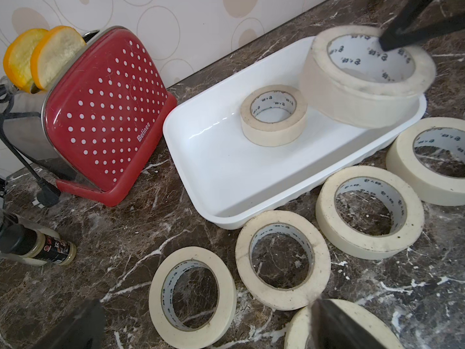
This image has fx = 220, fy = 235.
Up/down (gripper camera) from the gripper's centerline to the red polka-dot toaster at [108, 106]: up
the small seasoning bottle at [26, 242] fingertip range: 34.6 cm
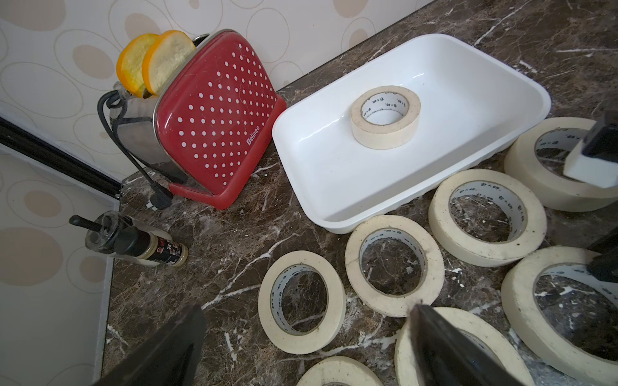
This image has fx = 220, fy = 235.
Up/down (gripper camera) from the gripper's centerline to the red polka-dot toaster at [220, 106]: up
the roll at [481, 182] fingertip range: 30.7 cm
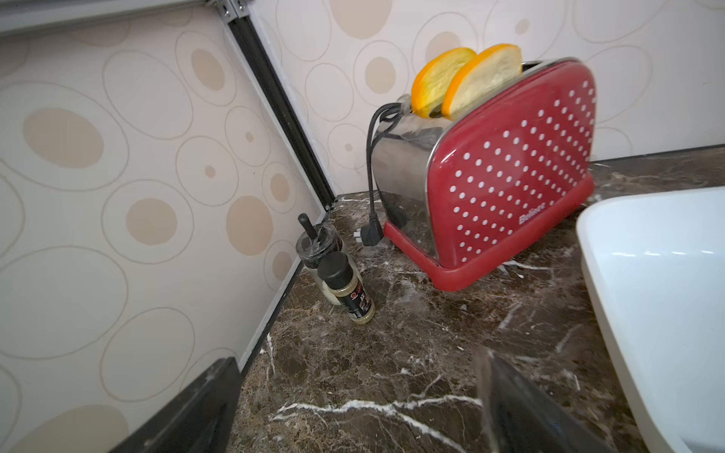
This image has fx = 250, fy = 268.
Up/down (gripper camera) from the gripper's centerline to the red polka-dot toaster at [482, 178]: up
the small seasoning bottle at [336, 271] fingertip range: 20.6 cm
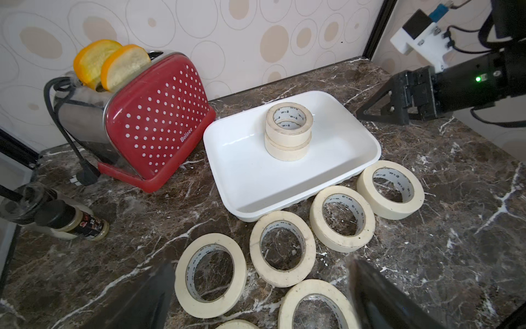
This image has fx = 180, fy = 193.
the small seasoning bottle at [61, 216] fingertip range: 37.5 cm
